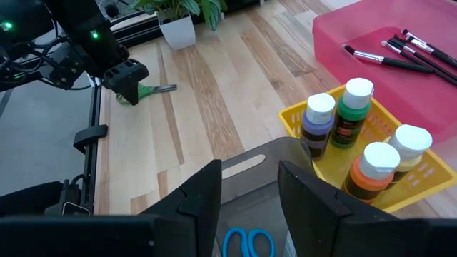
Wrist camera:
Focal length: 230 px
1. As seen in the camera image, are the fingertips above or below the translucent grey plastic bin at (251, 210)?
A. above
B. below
A. above
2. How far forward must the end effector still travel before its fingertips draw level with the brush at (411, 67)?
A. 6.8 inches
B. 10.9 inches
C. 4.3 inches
B. 10.9 inches
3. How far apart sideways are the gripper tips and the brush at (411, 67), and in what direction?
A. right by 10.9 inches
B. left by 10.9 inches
A. right by 10.9 inches
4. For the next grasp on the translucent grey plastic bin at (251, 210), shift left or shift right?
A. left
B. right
B. right
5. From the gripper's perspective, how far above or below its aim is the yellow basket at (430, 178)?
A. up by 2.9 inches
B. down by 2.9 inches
B. down by 2.9 inches
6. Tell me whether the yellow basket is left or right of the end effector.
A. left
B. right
B. right
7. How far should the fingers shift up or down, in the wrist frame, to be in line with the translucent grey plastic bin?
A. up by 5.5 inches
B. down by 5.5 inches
B. down by 5.5 inches
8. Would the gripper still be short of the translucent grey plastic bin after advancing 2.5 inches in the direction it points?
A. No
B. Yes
B. Yes
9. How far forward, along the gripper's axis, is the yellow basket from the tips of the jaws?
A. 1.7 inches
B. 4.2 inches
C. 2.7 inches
B. 4.2 inches
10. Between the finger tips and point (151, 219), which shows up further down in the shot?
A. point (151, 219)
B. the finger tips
A. point (151, 219)
